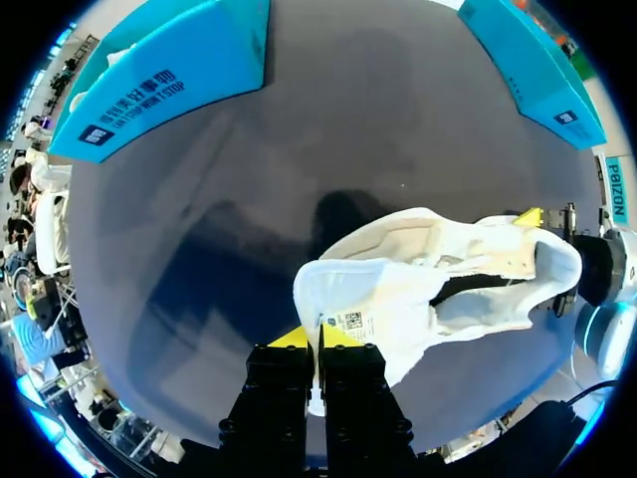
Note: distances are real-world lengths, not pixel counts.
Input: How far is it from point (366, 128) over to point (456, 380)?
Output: around 358 mm
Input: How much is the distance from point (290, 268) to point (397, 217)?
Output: around 113 mm
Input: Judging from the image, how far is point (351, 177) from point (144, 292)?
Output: around 316 mm
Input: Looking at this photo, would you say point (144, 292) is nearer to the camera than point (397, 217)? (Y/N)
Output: N
